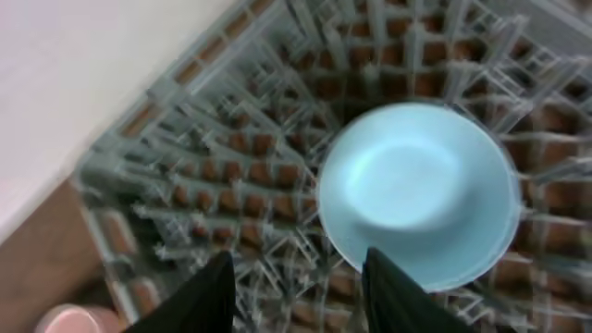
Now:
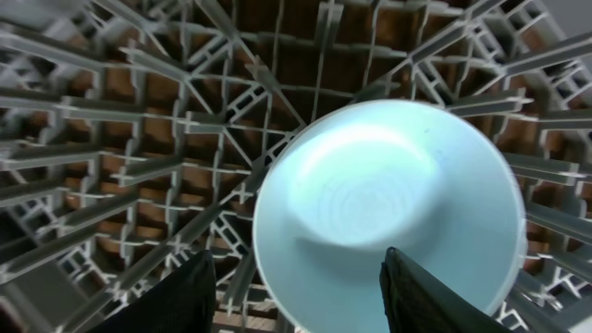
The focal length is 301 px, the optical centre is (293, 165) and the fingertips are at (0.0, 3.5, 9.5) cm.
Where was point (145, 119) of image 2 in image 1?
[252, 166]
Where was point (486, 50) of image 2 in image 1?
[510, 90]
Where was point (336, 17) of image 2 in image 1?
[375, 76]
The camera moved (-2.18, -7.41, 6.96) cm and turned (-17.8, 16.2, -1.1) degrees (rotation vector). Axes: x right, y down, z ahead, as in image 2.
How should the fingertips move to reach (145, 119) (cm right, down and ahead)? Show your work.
In image 1: (252, 166)
Lens distortion: small
With the camera's turn undone = (252, 166) rotated by (17.8, -16.2, 1.1) degrees = (155, 63)
Shift in y = 63 - 119 = -56 px
Pixels from centre = 63 - 165 = -102 px
Depth = (focal length * move down - pixels from centre * move ahead) / shift = (301 * (-7.41) - (-102) * 6.96) / (-56) = (-2230.41 - (-709.92)) / (-56) = -1520.49 / (-56) = 27.2 cm
Right of the camera = (x - centre x) * depth / focal length = (145 - 293) * 27.2 / 301 = -13.4 cm
Down from the camera = (y - centre y) * depth / focal length = (119 - 165) * 27.2 / 301 = -4.2 cm
Offset = (right, down, depth) - fingertips = (-13.4, -4.2, 27.2) - (0.0, 3.5, 9.5) = (-13.4, -7.7, 17.7) cm
Would the fingertips close on that exact spot? no
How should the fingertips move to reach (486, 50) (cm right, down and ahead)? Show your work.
In image 1: (510, 90)
Lens distortion: small
With the camera's turn undone = (510, 90) rotated by (17.8, -16.2, 1.1) degrees = (419, 3)
Shift in x = 419 - 486 = -67 px
Pixels from centre = 419 - 293 = 126 px
Depth = (focal length * move right - pixels from centre * move ahead) / shift = (301 * (-2.18) - 126 * 6.96) / (-67) = (-656.18 - 876.96) / (-67) = -1533.14 / (-67) = 22.9 cm
Right of the camera ≈ 14.9 cm
Down from the camera ≈ -8.8 cm
Offset = (right, down, depth) - fingertips = (14.9, -8.8, 22.9) - (0.0, 3.5, 9.5) = (14.9, -12.3, 13.4) cm
Would the fingertips close on that exact spot? no
